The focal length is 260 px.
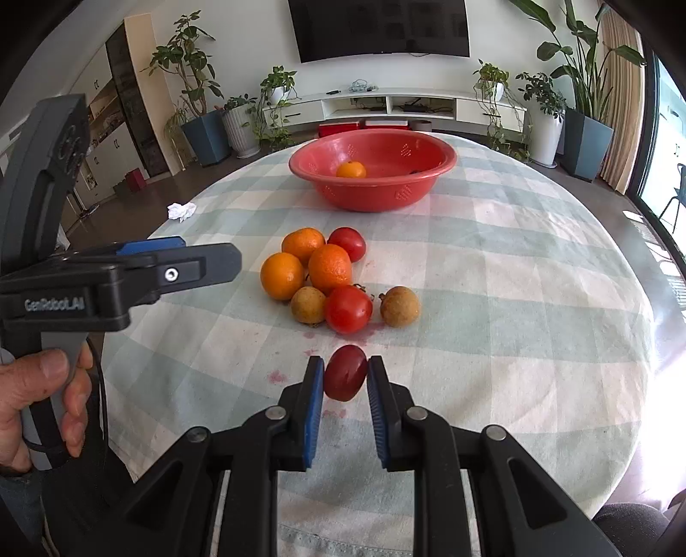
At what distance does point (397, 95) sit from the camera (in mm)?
1437

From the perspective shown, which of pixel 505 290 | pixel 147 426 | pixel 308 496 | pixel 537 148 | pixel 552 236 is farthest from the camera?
pixel 537 148

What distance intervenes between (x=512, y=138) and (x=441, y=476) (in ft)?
7.387

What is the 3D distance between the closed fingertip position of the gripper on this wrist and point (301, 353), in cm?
5.9

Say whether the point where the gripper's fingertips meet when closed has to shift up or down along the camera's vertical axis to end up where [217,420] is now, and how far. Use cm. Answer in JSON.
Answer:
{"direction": "down", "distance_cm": 4.6}

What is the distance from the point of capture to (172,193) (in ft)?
6.316

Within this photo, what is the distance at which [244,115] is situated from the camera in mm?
1721

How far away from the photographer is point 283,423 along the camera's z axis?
0.076 meters

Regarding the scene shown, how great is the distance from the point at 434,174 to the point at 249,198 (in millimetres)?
257

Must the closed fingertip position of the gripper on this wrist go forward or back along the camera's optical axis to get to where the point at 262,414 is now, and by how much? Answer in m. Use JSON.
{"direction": "back", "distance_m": 0.051}

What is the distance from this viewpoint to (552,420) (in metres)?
0.115

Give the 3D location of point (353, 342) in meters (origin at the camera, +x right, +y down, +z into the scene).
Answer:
(0.007, 0.031, 0.179)

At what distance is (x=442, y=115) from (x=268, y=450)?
2.134 metres

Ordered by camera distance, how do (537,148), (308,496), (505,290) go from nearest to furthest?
1. (308,496)
2. (505,290)
3. (537,148)

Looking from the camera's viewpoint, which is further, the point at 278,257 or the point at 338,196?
the point at 338,196

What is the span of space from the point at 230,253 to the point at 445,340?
0.143 meters

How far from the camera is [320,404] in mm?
100

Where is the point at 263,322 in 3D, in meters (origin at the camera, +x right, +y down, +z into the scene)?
(-0.064, 0.020, 0.201)

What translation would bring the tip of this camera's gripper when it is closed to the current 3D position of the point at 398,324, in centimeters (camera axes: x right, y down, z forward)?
(3.5, -1.9, 4.1)

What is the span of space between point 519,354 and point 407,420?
127mm

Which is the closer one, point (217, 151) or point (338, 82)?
point (338, 82)

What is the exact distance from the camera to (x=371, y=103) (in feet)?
5.705

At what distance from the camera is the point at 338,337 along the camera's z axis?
183 millimetres

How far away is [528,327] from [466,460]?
144mm

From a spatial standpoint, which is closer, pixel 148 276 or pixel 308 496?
pixel 148 276

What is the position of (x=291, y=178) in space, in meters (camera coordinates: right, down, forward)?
(-0.081, -0.188, 0.377)

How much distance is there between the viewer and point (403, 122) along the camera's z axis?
1.680 metres
